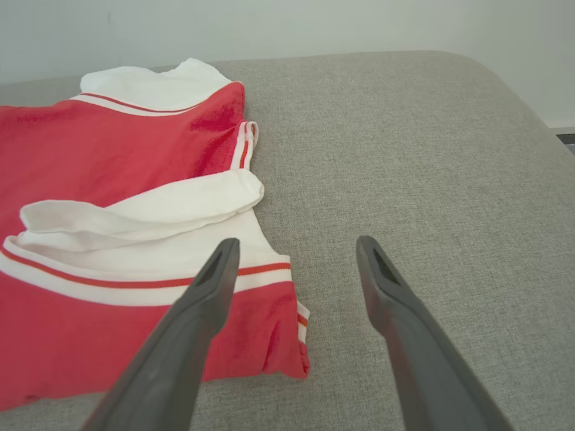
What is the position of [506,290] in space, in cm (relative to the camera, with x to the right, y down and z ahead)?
(13.5, 4.6, 16.6)

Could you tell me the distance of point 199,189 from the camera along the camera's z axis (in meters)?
0.195

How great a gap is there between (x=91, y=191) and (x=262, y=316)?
0.150 metres

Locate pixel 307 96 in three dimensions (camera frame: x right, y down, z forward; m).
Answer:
(0.020, -0.116, 0.293)

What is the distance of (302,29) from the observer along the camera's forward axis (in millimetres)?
480

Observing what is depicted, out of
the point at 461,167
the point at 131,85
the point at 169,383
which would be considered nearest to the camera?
the point at 169,383

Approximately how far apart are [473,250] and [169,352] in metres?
0.189

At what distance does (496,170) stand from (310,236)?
0.168m

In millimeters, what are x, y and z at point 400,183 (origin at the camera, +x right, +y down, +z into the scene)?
(85, -24, 218)

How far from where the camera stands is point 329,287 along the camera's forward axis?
0.169 m

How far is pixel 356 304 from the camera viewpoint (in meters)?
0.163

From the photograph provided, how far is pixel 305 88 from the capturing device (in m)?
0.301

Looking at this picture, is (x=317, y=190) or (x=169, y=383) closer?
(x=169, y=383)

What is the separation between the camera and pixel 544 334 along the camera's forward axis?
0.497ft

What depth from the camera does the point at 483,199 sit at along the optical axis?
209 millimetres

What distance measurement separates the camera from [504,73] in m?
0.554

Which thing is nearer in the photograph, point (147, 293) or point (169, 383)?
point (169, 383)

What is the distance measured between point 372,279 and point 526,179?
0.725ft

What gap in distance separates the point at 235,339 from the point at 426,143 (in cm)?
21.6

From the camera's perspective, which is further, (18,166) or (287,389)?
(18,166)

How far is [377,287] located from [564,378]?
0.499ft

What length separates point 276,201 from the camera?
20.7cm

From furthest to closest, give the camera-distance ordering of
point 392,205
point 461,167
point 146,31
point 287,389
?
point 146,31 → point 461,167 → point 392,205 → point 287,389
